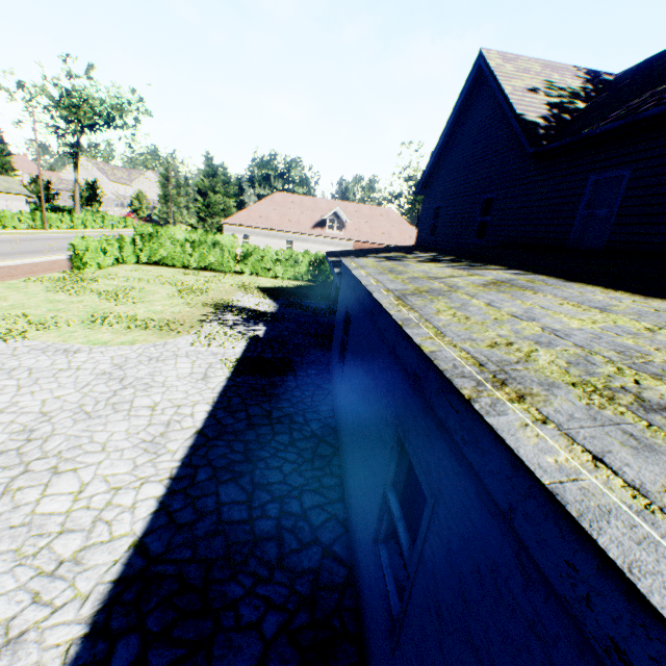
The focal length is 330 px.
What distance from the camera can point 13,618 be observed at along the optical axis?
3398 mm

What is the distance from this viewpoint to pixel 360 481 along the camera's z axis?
4516 millimetres

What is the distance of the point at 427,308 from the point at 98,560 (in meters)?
4.91

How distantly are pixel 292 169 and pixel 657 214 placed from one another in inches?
2082

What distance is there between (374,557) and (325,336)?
34.3 ft

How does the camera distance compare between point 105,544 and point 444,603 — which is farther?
point 105,544

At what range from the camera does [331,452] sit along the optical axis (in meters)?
6.62

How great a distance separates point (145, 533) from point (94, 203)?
69475 mm

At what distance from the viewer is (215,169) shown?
123ft

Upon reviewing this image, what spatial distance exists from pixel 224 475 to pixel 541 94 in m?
14.2

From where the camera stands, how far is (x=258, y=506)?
5133mm

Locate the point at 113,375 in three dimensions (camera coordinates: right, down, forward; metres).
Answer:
(-5.55, 1.07, 8.43)

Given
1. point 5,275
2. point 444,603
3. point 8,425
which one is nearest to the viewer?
point 444,603

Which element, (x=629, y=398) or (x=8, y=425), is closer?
(x=629, y=398)

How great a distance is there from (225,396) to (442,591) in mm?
6919

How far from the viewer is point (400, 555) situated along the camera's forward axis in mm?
3492

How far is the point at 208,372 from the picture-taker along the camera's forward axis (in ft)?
30.4

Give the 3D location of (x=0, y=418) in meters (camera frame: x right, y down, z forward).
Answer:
(-6.28, 1.62, 6.29)

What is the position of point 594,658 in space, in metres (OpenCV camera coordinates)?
(0.82, 1.01, 1.04)

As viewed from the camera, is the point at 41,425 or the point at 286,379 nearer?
the point at 41,425

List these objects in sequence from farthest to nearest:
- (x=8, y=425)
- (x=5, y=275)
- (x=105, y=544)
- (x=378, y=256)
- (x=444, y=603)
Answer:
(x=5, y=275) → (x=378, y=256) → (x=8, y=425) → (x=105, y=544) → (x=444, y=603)

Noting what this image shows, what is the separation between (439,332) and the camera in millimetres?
2662

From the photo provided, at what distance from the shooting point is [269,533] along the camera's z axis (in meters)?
4.71
